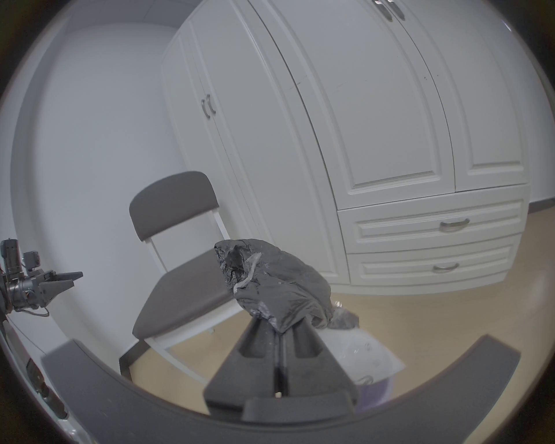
1. Compare the depth of the point at 389,270 and the point at 163,153; which is closer to the camera? Tell me briefly.
The point at 389,270, I think.
2. Is the separation between the point at 395,248 and the camera under 300 mm? (Y/N)
N
3. camera to the point at 164,142 distance pls
Tell me briefly.
About 888 mm.
4. which is nearer, the point at 325,148 or the point at 182,165
Tell me briefly.
Pretty sure it's the point at 325,148.
5. What's the distance to the point at 157,207 from the camera position? Tell me briefly.
Close to 522 mm.
6. The point at 395,248 and the point at 389,270: distance? Tell me briefly.
It comes to 106 mm.
